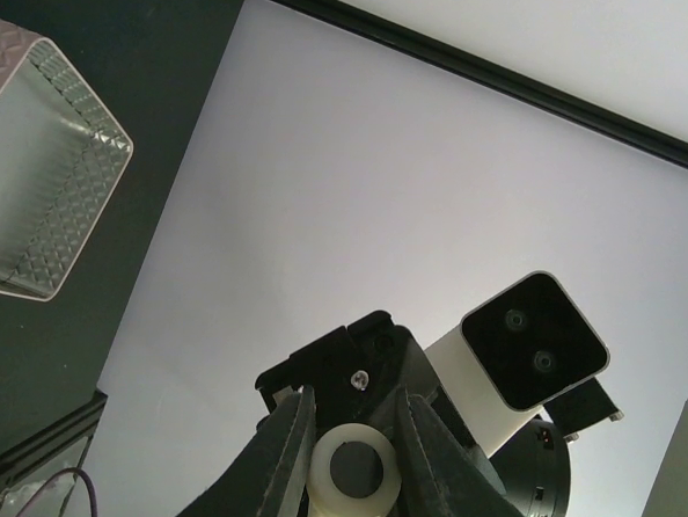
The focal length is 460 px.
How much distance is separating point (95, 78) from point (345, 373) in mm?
415

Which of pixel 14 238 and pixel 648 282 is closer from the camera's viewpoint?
pixel 14 238

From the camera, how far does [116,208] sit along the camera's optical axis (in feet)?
1.86

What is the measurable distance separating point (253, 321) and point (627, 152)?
0.70m

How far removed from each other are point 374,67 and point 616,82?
0.37 metres

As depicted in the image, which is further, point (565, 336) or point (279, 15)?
point (279, 15)

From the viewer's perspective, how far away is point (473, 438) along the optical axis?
165mm

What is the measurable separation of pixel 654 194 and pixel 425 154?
0.40 metres

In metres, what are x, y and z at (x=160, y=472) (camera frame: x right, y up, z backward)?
(-0.312, -0.363, -0.770)

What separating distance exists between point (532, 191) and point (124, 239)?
0.64 m

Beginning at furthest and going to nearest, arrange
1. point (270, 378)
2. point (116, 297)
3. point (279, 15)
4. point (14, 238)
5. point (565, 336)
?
point (279, 15), point (116, 297), point (14, 238), point (270, 378), point (565, 336)

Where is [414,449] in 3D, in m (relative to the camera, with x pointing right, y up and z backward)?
(0.010, -0.027, -0.065)

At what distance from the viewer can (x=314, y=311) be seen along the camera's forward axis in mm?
763

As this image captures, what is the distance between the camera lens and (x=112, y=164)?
45.1 centimetres

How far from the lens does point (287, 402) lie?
0.08m

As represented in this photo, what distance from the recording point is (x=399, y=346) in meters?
0.17

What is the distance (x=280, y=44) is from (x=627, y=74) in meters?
0.53

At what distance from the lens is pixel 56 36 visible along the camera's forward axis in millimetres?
371

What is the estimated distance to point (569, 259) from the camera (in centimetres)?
76.5

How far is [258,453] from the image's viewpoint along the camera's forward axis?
0.06 m

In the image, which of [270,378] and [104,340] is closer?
[270,378]

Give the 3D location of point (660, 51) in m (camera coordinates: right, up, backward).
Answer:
(0.397, 0.259, -0.554)

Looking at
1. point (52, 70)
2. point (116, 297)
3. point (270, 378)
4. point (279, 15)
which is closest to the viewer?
point (270, 378)
